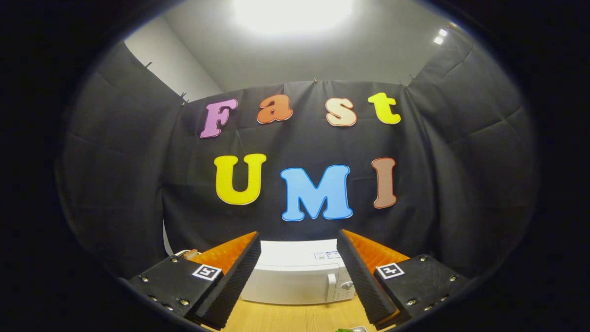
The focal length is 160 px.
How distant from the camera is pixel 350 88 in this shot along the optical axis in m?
0.924

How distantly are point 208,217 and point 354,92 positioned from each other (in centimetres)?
124.5

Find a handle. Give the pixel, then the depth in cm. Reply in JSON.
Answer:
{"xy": [331, 286], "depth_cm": 33.6}

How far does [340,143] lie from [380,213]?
1.531 feet

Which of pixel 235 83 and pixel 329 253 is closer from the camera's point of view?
pixel 329 253

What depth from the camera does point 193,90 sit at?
1.437m

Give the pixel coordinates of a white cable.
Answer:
(166, 242)

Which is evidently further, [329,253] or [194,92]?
[194,92]

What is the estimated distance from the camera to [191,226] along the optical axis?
2.460ft

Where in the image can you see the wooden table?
(285, 320)

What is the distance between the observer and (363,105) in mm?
870

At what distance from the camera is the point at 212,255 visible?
9.3 cm

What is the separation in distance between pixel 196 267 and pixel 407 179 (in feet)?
3.121

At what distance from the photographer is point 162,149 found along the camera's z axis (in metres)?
0.829

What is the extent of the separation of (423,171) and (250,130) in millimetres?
1041

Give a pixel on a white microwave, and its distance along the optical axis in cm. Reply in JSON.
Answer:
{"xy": [298, 276], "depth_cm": 36.4}

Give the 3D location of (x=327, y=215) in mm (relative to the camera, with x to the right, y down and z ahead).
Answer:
(155, 270, 722)

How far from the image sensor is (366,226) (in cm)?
70.9

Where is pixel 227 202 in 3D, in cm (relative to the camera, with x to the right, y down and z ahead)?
(-35.4, 21.6, 77.2)

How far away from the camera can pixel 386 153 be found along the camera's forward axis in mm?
777

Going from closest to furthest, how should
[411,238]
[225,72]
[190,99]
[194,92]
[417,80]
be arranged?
[411,238] < [417,80] < [190,99] < [194,92] < [225,72]
